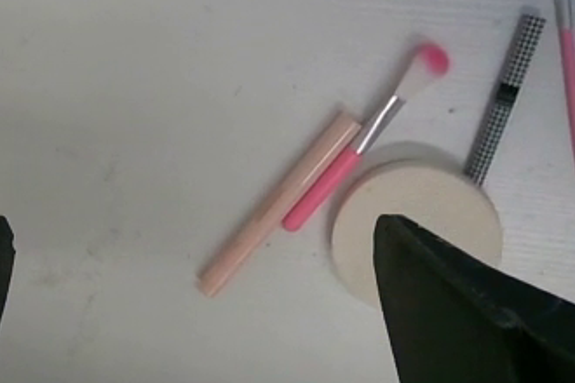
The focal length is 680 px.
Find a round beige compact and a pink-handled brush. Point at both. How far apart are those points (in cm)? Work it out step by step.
Round beige compact: pixel (443, 201), depth ≈ 36.0 cm
Pink-handled brush: pixel (427, 65), depth ≈ 34.2 cm
Difference across the image ≈ 7.1 cm
Depth difference = 36.0 − 34.2 = 1.8 cm
Total distance = √(difference across the image² + depth difference²) = √(7.1² + 1.8²) = 7.3 cm
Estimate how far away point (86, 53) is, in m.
0.359
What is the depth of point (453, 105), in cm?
34.8
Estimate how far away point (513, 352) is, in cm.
7.9
